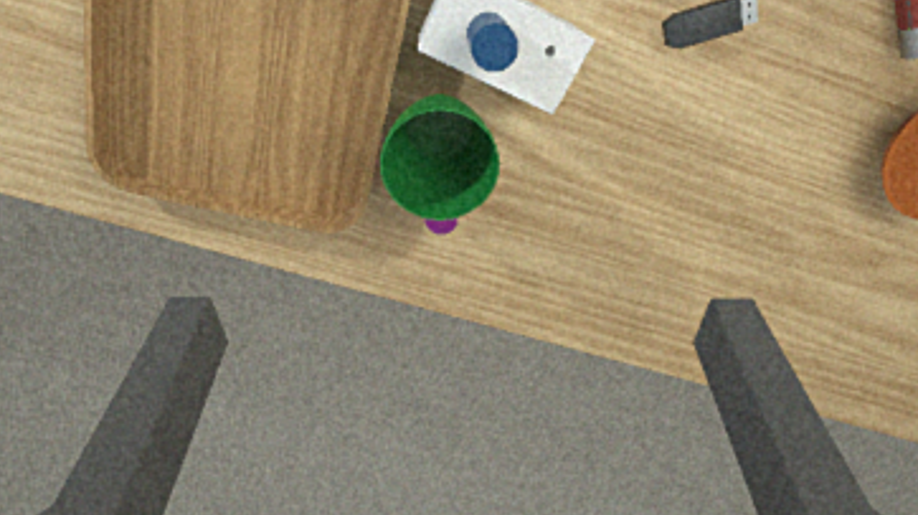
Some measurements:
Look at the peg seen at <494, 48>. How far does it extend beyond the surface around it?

0.035 m

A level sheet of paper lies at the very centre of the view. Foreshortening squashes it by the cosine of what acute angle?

31°

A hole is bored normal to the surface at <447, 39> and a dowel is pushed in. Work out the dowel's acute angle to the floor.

90°

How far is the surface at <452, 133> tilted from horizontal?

1°

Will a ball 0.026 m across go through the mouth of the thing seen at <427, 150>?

yes

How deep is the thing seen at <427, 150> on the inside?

0.059 m

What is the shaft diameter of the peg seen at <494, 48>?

0.020 m

